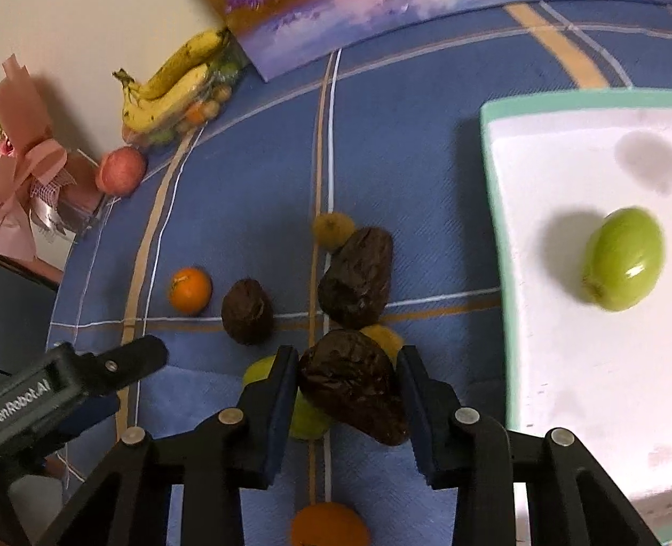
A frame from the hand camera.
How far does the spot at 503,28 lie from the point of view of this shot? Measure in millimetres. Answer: approximately 203 mm
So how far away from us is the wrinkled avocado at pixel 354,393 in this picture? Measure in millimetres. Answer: approximately 108 mm
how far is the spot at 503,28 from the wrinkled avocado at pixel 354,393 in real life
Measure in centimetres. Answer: approximately 31.1 cm
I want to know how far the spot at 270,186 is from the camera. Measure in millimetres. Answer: approximately 250 mm
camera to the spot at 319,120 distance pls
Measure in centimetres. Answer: approximately 25.4 cm
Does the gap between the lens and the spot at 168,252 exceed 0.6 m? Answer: no
